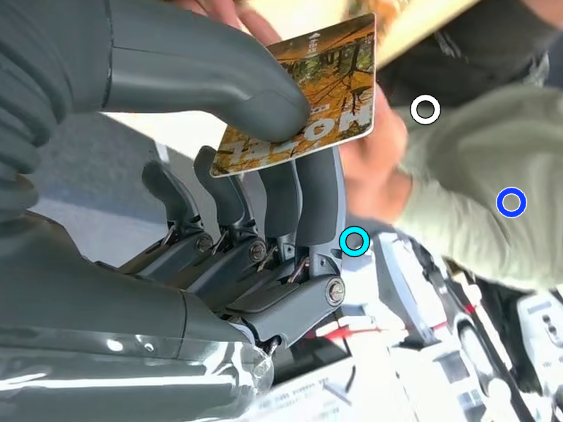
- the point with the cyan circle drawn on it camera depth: 123.8 inches
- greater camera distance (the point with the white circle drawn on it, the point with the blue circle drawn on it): The point with the white circle drawn on it
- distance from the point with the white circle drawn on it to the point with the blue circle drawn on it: 10.4 inches
